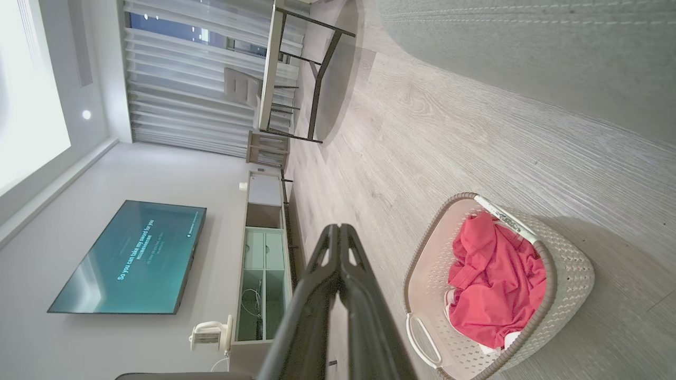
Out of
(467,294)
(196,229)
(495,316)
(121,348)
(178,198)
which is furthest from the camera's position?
(178,198)

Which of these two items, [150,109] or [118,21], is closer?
[118,21]

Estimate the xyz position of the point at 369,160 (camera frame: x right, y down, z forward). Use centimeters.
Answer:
(14.6, -12.9, 116.4)

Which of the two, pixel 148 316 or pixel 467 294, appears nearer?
pixel 467 294

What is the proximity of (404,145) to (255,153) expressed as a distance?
137.57 inches

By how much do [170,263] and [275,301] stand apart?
115.1 centimetres

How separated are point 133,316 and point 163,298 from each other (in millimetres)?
231

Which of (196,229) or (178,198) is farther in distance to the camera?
(178,198)

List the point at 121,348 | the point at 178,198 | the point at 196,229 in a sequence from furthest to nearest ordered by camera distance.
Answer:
1. the point at 178,198
2. the point at 196,229
3. the point at 121,348

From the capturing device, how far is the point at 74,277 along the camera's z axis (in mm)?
2034

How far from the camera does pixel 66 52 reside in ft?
9.157

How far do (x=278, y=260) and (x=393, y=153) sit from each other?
1.406 m

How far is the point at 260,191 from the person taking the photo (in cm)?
267.8

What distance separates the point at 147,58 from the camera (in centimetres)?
352.4

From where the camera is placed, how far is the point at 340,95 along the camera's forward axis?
1687mm

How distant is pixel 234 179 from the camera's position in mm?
3889

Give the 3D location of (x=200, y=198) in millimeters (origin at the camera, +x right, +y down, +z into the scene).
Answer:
(-1750, 117, 3357)

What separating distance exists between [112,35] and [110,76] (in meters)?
0.527

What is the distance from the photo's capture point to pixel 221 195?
351.4 cm

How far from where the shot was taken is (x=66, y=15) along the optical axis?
2.661m

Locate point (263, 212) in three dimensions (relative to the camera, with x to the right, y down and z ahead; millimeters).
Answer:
(-717, 234, 2560)

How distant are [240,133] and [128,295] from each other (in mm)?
2825

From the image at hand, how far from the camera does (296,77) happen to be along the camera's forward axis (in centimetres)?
378.2
